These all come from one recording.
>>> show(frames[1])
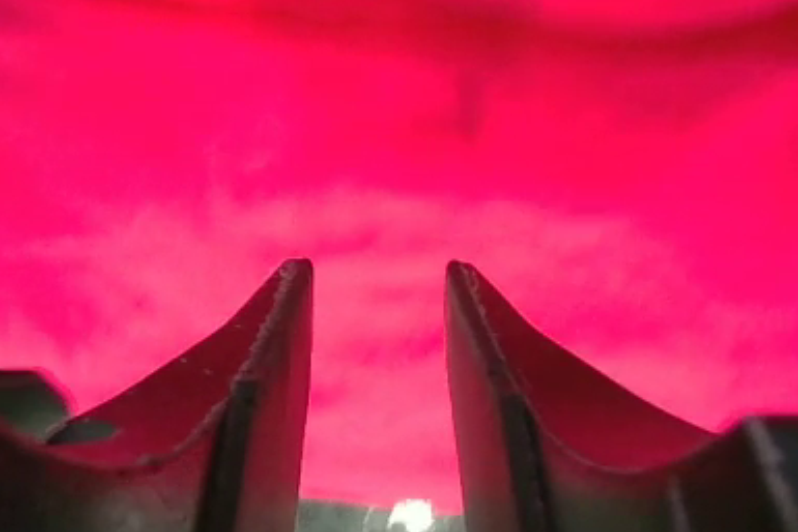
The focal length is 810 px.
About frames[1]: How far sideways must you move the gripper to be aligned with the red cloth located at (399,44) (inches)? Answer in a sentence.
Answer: That's 0.2 inches to the right.
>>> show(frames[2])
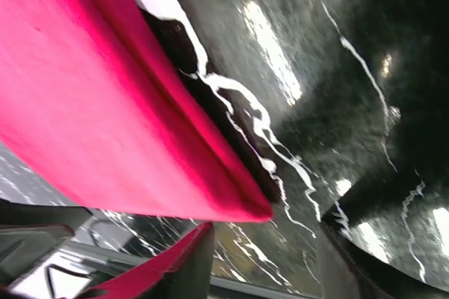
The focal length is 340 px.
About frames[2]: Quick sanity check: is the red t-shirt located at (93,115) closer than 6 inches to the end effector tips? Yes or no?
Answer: Yes.
